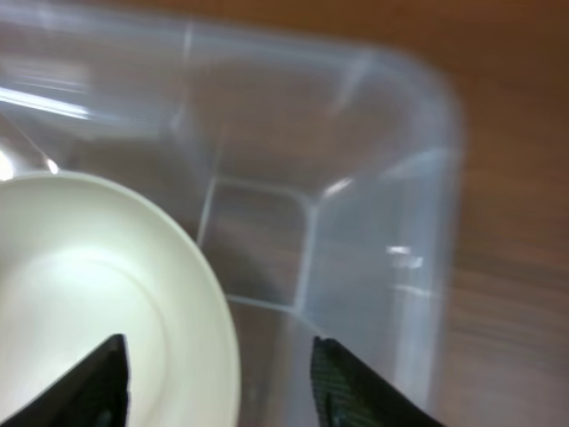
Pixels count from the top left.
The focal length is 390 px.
[INFO] Aim at the container near 279,134 image vertical direction: up
[INFO] jaw tips to the container near 279,134 forward along the gripper's axis (metres): 0.185
[INFO] L/R offset from the fingertips to the container near 279,134 (metres): right by 0.032
